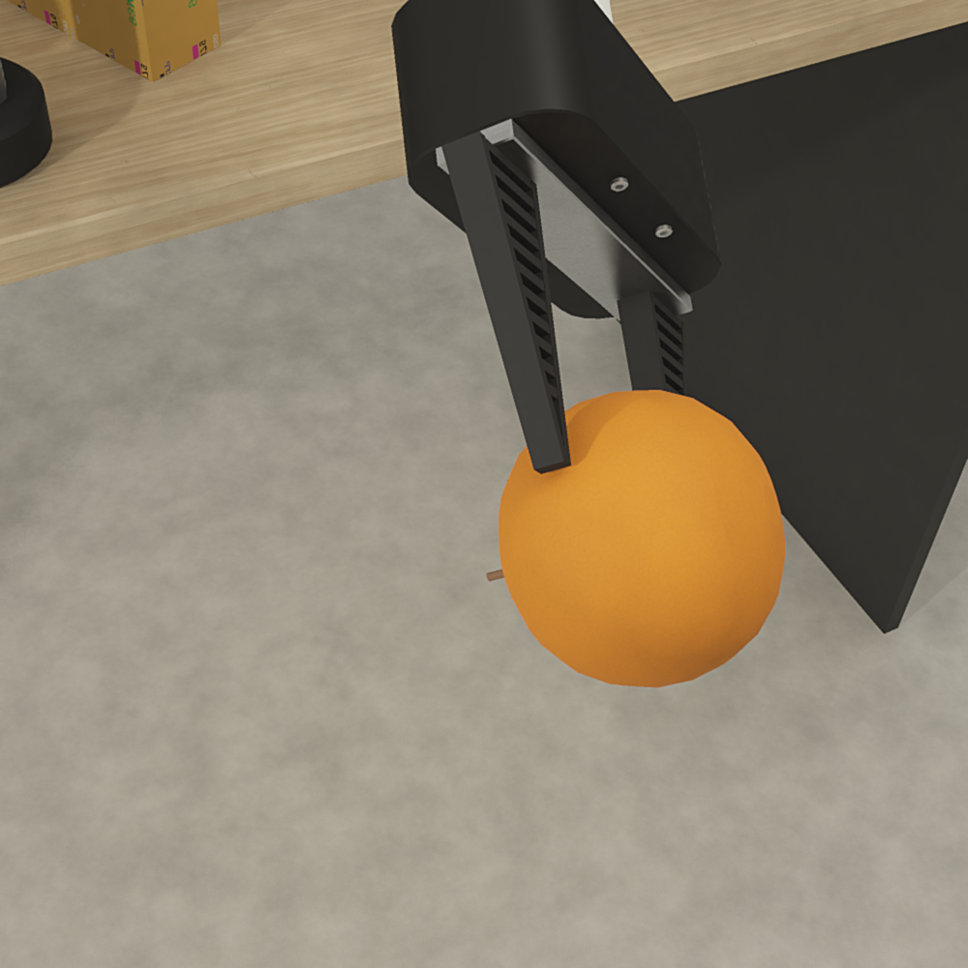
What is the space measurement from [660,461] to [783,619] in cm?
134.1

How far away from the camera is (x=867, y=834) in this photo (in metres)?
1.497

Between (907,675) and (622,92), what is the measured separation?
131.9 centimetres

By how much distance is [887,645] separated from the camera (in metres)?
1.657

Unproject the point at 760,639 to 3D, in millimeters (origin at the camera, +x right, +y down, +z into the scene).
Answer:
(305, 171, 1655)

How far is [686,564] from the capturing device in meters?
0.371

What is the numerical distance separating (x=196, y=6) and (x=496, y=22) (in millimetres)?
550

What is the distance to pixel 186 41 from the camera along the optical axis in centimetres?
89.9

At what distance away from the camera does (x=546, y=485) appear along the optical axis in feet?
1.259

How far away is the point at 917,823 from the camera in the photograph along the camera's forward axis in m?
1.508

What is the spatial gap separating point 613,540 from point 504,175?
98 mm

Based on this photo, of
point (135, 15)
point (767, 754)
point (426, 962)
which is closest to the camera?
point (135, 15)

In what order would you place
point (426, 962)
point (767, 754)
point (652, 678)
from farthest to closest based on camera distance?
point (767, 754) > point (426, 962) > point (652, 678)

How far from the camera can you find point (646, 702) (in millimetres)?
1593

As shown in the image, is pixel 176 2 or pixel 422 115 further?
pixel 176 2

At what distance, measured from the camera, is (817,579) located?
171.6 cm

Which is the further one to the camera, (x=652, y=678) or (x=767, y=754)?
(x=767, y=754)

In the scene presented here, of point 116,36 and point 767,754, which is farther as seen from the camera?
point 767,754

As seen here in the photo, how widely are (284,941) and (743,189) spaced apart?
35.91 inches

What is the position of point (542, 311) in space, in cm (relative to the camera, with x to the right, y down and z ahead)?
(1.5, -4.5, 38.9)

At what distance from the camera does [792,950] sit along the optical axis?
1411mm

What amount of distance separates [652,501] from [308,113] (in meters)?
0.574

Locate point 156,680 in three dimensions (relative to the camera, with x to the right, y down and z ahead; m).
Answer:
(-0.346, 0.207, 1.585)
